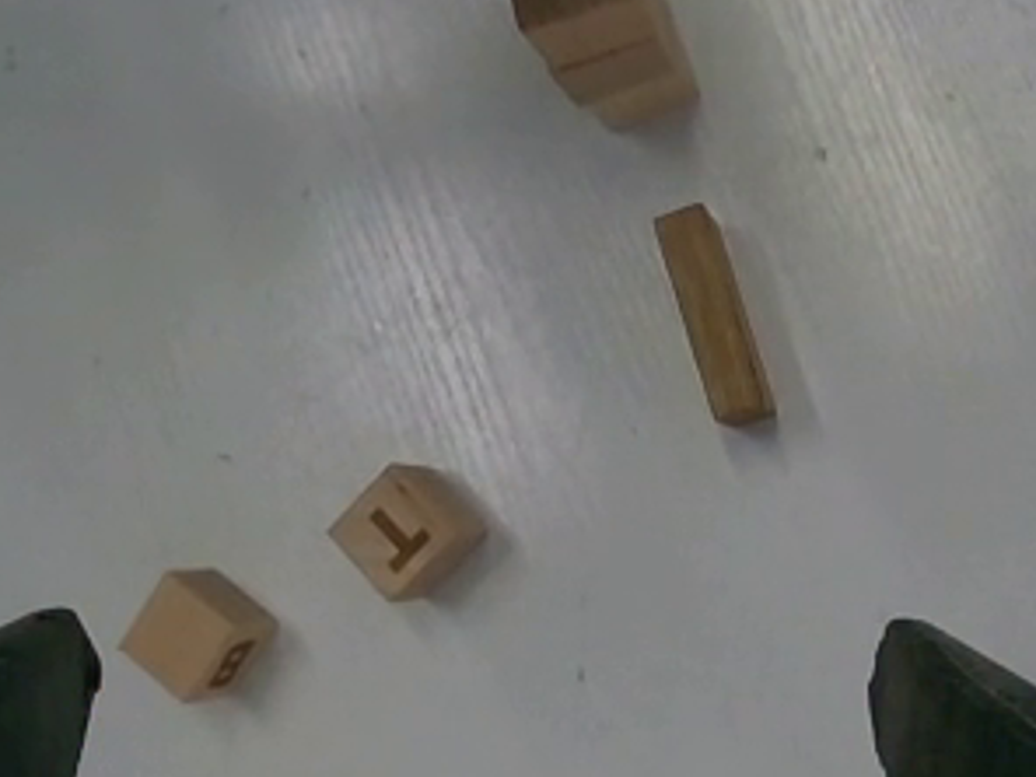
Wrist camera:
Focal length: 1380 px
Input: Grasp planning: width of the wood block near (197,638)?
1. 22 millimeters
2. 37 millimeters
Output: 2
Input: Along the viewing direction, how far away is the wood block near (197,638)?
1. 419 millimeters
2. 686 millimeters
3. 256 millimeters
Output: 1
